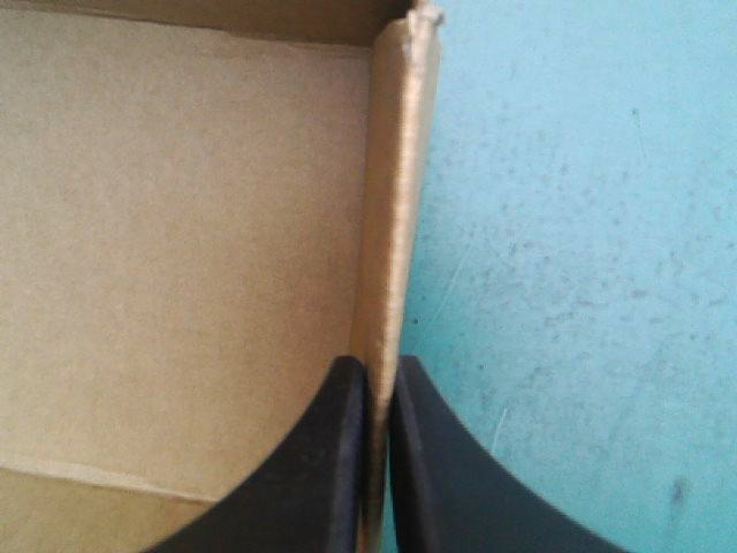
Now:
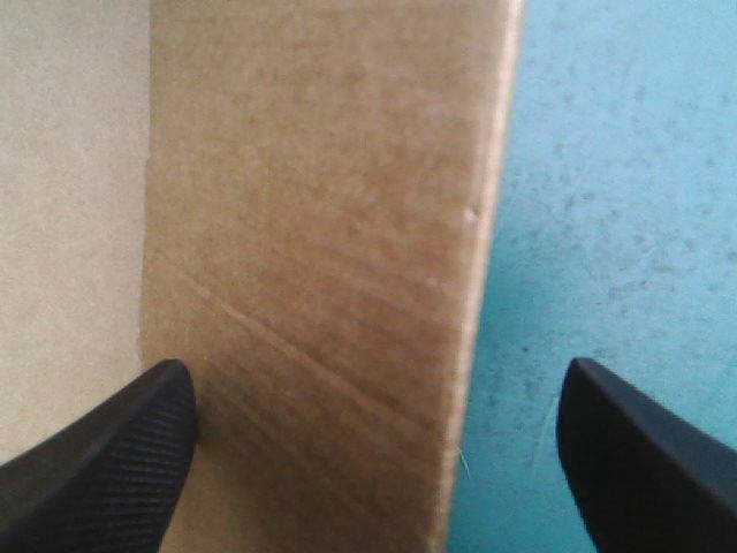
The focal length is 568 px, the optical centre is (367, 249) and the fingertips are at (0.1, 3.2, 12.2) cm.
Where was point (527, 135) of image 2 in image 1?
[482, 197]
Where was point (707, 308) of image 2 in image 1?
[620, 334]
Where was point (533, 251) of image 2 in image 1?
[486, 287]
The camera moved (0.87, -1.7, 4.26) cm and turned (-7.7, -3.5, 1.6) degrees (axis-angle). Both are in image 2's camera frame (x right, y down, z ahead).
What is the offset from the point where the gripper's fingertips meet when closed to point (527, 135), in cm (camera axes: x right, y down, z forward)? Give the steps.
Match in image 1: (482, 197)
Lens distortion: small
Without the rotation = (482, 197) rotated by (7.7, 3.5, -1.6) degrees = (519, 113)
Parallax in y = 113 - 135 = -22 px
Pixels from centre = 113 - 249 = -136 px
Depth = (focal length * move down - pixels from centre * move ahead) / parallax = (568 * (-1.7) - (-136) * 4.26) / (-22) = (-965.6 - (-579.36)) / (-22) = -386.24 / (-22) = 17.6 cm
Right of the camera = (x - centre x) * depth / focal length = (527 - 367) * 17.6 / 568 = 5.0 cm
Down from the camera = (y - centre y) * depth / focal length = (135 - 249) * 17.6 / 568 = -3.5 cm
From the fingertips = (right, down, depth) - fingertips = (5.0, -3.5, 17.6) - (0.1, 3.2, 12.2) = (4.9, -6.7, 5.4) cm
Between the fingers? no
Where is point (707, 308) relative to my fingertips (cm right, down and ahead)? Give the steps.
Match in image 1: (620, 334)
Lens distortion: small
Without the rotation = (620, 334) rotated by (7.7, 3.5, -1.6) degrees = (661, 251)
Parallax in y = 251 - 308 = -57 px
Pixels from centre = 251 - 249 = 2 px
Depth = (focal length * move down - pixels from centre * move ahead) / parallax = (568 * (-1.7) - 2 * 4.26) / (-57) = (-965.6 - 8.52) / (-57) = -974.12 / (-57) = 17.1 cm
Right of the camera: about 10.1 cm
Down from the camera: about 1.7 cm
From the fingertips = (right, down, depth) - fingertips = (10.1, 1.7, 17.1) - (0.1, 3.2, 12.2) = (10.0, -1.5, 4.9) cm
Between the fingers? no
